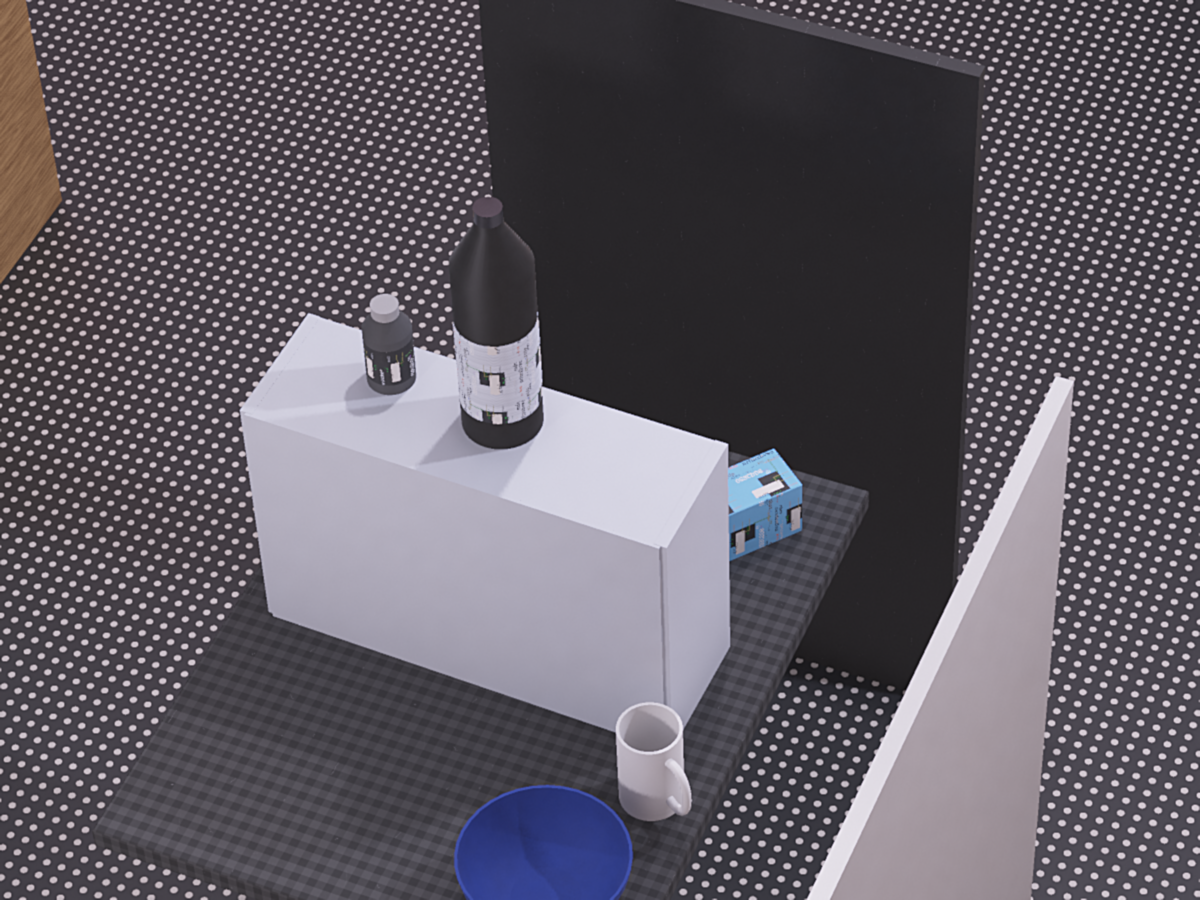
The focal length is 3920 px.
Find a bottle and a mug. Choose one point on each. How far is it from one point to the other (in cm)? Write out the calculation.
Bottle: at (388, 347), depth ≈ 414.1 cm
Mug: at (651, 762), depth ≈ 413.6 cm
Offset across the image ≈ 51.8 cm
Depth offset = 414.1 - 413.6 = 0.5 cm
Total distance = √(offset across the image² + depth offset²) = √(51.8² + 0.5²) = 51.8 cm
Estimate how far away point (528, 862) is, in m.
4.169
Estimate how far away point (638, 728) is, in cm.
419.7
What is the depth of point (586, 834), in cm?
416.2
